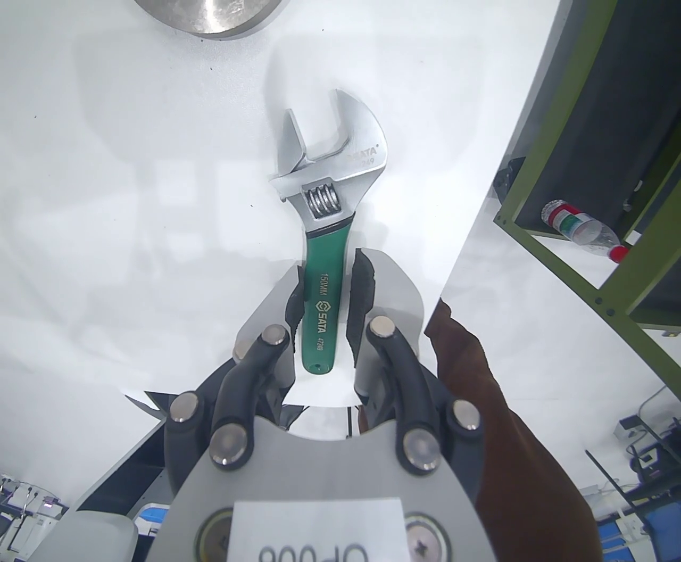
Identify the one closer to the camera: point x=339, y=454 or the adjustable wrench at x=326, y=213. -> Point x=339, y=454
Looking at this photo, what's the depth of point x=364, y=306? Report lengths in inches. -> 4.1 inches
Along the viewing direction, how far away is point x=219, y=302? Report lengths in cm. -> 14.5 centimeters
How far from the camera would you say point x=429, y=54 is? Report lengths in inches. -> 3.0 inches
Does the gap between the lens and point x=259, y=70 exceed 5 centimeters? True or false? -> True
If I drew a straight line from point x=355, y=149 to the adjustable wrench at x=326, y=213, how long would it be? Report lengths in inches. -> 1.0 inches
